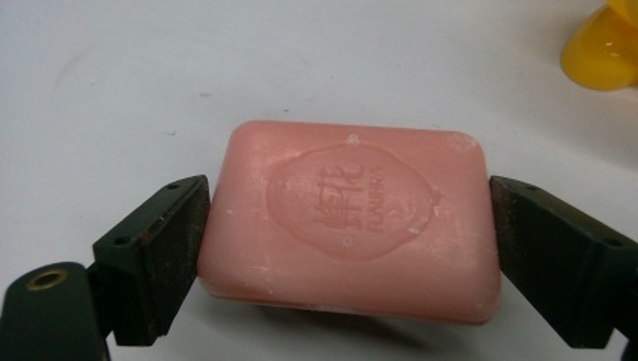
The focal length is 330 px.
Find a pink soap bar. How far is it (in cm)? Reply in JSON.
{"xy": [349, 218], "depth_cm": 8.4}
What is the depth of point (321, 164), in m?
0.091
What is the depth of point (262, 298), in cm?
8.2
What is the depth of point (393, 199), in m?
0.076
